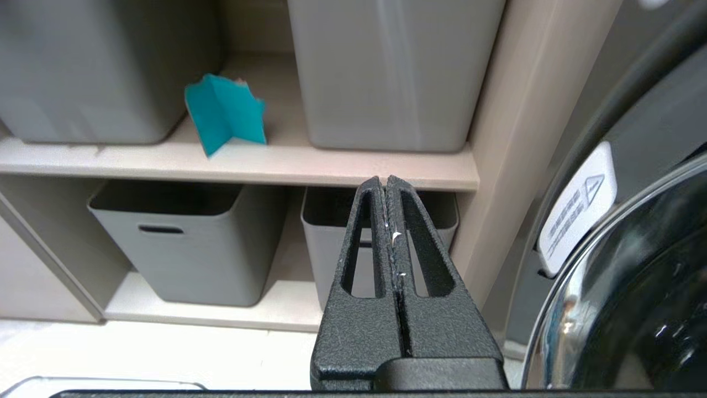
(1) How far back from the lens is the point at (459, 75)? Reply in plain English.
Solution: The point at (459, 75) appears at a camera distance of 43.8 centimetres.
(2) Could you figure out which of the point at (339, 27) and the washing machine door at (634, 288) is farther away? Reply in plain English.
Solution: Of the point at (339, 27) and the washing machine door at (634, 288), the one with the larger depth is the point at (339, 27).
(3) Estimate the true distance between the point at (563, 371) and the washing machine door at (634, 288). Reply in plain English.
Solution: The Euclidean distance from the point at (563, 371) to the washing machine door at (634, 288) measures 9.4 centimetres.
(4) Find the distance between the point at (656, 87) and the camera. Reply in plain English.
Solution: Looking through the camera, the point at (656, 87) is about 19.6 centimetres away.
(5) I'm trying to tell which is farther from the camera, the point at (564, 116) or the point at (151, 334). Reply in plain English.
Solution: Given the point at (564, 116) and the point at (151, 334), the farther one from the lens is the point at (151, 334).
